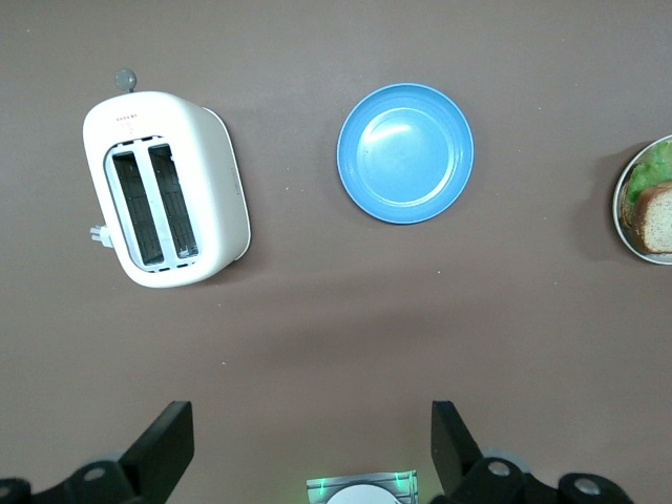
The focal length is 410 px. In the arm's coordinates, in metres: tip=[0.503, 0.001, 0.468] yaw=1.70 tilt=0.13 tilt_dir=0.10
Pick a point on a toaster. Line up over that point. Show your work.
Toaster: at (160, 149)
Where the gripper would land: (333, 230)
Offset right in the picture ≈ -0.194 m
Offset up in the picture ≈ 0.120 m
Picture right, in the arm's axes = (cos(yaw), sin(yaw)) = (cos(1.70), sin(1.70)) = (-0.129, 0.992)
Picture up, in the arm's axes = (-sin(yaw), cos(yaw)) = (-0.992, -0.129)
Move = offset right × picture right + offset up × picture up = -0.194 × (-0.129, 0.992) + 0.120 × (-0.992, -0.129) = (-0.094, -0.208) m
New position = tip + move = (0.503, 0.001) + (-0.094, -0.208) = (0.409, -0.207) m
Distance to move = √((-0.094)² + (-0.208)²) = 0.228 m
Lined up before moving (within 0.02 m)? 0.228 ≥ 0.02, so no
